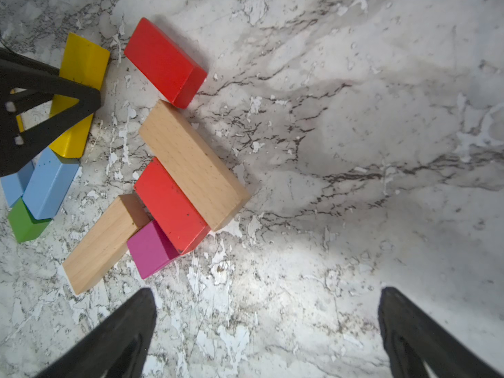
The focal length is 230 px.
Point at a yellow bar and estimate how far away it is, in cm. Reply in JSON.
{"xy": [84, 57], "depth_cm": 17.5}
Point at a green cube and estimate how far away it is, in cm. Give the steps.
Position in the image: (27, 227)
Edge pixels: (9, 213), (40, 234)
Span in the image = sqrt((40 - 9)^2 + (234 - 213)^2) = 37 px
Actual span: about 3.4 cm
Distance = focal length * actual span / span in the image = 230 * 3.4 / 37 = 21.1 cm
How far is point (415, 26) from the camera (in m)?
0.121
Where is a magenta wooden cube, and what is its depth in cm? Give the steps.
Position in the image: (153, 251)
Edge pixels: (137, 232), (162, 268)
Span in the image = sqrt((162 - 137)^2 + (268 - 232)^2) = 44 px
Actual span: about 3.0 cm
Distance = focal length * actual span / span in the image = 230 * 3.0 / 44 = 15.7 cm
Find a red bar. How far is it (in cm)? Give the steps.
Position in the image: (173, 72)
Edge pixels: (131, 35), (195, 94)
Span in the image = sqrt((195 - 131)^2 + (94 - 35)^2) = 87 px
Actual span: about 6.3 cm
Distance = focal length * actual span / span in the image = 230 * 6.3 / 87 = 16.7 cm
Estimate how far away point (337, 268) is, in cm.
13.5
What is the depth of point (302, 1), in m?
0.141
